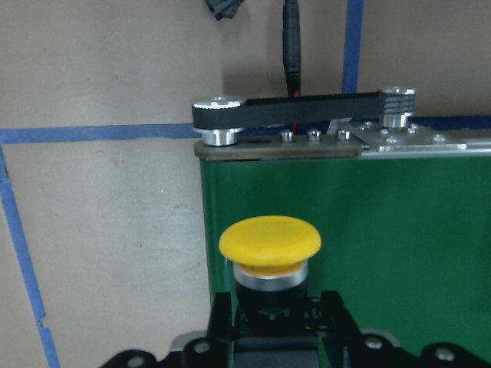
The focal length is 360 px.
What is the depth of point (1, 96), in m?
0.23
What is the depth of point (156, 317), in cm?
29.3
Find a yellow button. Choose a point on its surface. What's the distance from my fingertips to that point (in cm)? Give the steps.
Where the fingertips would meet: at (275, 312), depth ≈ 16.0 cm
Yellow button: at (263, 241), depth ≈ 13.8 cm
Forward = object depth - fingertip depth = 13.8 - 16.0 = -2.2 cm
Right of the fingertips ≈ -0.6 cm
Down from the fingertips ≈ -3.6 cm
Total distance = √(forward² + right² + down²) = √((-2.2)² + (-0.6)² + (-3.6)²) = 4.3 cm
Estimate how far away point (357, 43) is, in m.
0.22
